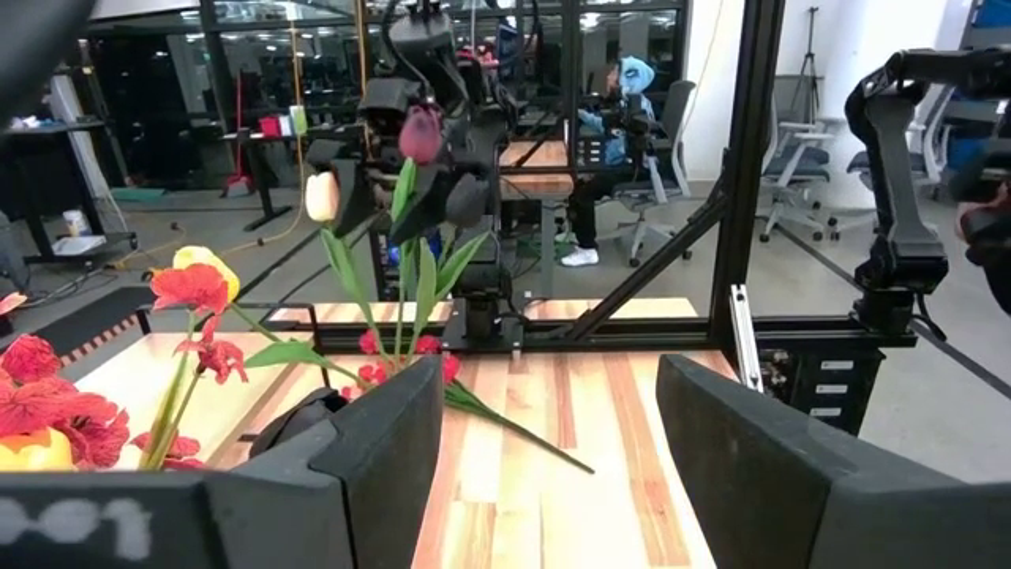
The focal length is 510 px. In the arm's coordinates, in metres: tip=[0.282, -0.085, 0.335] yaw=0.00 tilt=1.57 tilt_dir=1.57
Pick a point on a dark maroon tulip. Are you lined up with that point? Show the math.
Dark maroon tulip: at (420, 130)
Going straight down, the gripper lands: below the picture
Offset right in the picture ≈ -0.088 m
Offset up in the picture ≈ 0.362 m
Picture right, in the arm's axes = (cos(yaw), sin(yaw)) = (cos(0.00), sin(0.00)) = (1.000, 0.000)
Picture up, in the arm's axes = (-sin(yaw), cos(yaw)) = (0.000, 1.000)
Move = offset right × picture right + offset up × picture up = -0.088 × (1.000, 0.000) + 0.362 × (0.000, 1.000) = (-0.088, 0.362) m
New position = tip + move = (0.282, -0.085) + (-0.088, 0.362) = (0.194, 0.277) m
Distance to move = √((-0.088)² + 0.362²) = 0.373 m
Lined up (within 0.02 m)? 0.373 ≥ 0.02, so no
